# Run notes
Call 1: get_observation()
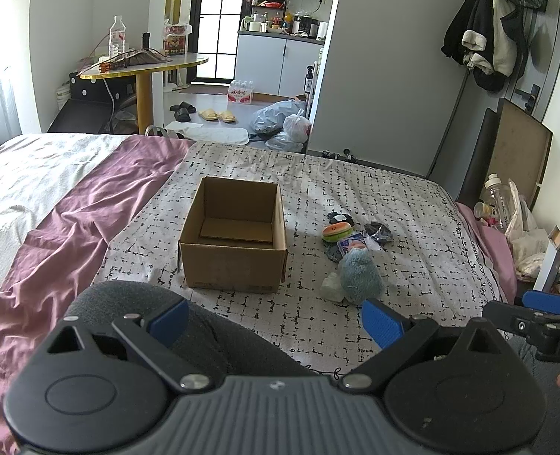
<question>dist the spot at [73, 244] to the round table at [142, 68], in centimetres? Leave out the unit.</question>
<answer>65.0</answer>
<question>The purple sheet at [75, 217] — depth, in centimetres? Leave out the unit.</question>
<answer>49.2</answer>
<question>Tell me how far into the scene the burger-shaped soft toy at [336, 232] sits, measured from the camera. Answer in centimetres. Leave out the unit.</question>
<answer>51.0</answer>
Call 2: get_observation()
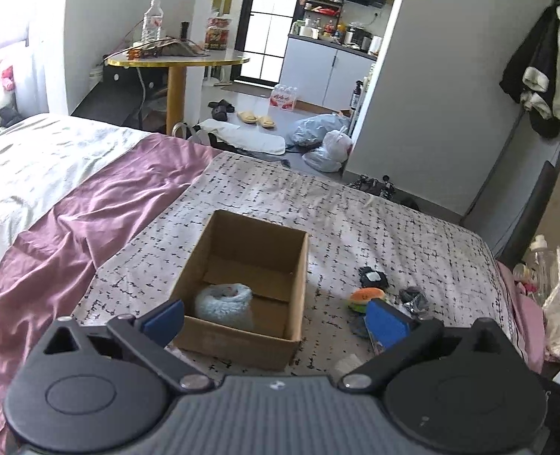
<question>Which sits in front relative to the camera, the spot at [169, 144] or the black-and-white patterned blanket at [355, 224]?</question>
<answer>black-and-white patterned blanket at [355, 224]</answer>
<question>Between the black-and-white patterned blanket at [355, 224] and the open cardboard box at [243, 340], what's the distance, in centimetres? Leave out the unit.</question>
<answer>42.3</answer>
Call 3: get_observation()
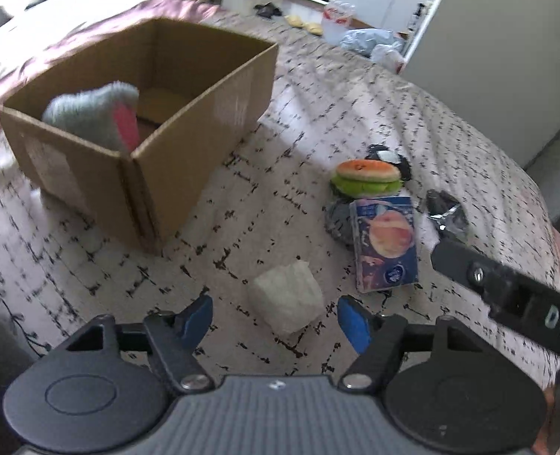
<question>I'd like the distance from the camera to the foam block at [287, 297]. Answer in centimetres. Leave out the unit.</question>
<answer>17.3</answer>
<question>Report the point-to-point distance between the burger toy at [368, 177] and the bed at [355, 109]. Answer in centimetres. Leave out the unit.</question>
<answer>19.2</answer>
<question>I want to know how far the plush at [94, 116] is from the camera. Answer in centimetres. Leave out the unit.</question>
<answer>13.0</answer>
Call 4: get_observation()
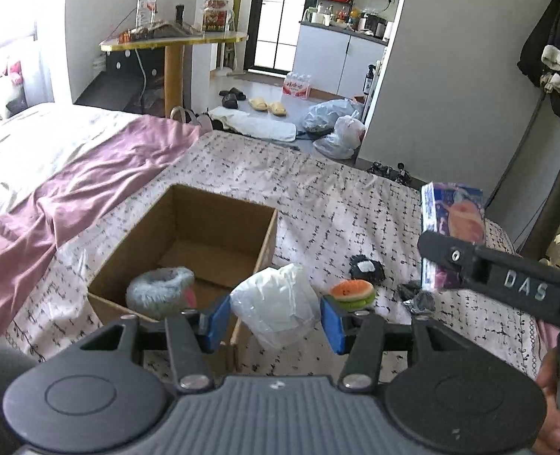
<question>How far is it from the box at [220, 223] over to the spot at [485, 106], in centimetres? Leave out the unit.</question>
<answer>149.2</answer>
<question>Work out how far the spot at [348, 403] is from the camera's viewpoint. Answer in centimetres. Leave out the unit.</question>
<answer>5.1</answer>
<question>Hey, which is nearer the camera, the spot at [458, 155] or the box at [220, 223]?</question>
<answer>box at [220, 223]</answer>
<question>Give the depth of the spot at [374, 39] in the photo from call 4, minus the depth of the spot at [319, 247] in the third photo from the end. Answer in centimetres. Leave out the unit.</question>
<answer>137.3</answer>
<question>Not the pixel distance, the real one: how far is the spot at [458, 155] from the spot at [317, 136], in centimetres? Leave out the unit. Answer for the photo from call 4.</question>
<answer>88.1</answer>
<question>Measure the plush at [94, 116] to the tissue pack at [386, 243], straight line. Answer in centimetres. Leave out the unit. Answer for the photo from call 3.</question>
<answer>21.7</answer>
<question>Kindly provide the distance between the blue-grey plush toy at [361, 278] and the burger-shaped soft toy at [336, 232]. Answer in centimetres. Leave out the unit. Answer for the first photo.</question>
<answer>12.7</answer>
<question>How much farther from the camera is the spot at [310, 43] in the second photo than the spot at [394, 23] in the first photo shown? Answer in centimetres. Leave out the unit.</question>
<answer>99.3</answer>
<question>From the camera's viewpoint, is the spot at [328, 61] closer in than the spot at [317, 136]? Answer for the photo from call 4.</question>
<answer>No</answer>
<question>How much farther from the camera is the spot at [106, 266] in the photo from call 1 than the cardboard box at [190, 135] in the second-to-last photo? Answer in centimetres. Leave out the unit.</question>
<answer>27.6</answer>
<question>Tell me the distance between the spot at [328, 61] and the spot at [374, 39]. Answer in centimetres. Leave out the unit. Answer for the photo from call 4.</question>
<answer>49.0</answer>
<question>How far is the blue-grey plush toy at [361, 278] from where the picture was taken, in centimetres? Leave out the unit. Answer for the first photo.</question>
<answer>40.4</answer>
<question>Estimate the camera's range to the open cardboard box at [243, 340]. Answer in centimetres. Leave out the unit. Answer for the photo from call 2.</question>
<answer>26.9</answer>
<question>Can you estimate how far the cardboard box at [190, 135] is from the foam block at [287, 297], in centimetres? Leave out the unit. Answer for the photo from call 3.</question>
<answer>11.4</answer>
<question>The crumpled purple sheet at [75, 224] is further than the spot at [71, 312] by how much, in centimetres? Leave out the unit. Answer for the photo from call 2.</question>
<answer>11.8</answer>
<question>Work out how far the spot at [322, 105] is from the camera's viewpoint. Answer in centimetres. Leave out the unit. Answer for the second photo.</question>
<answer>250.1</answer>
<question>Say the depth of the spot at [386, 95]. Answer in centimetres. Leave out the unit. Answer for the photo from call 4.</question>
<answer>124.7</answer>
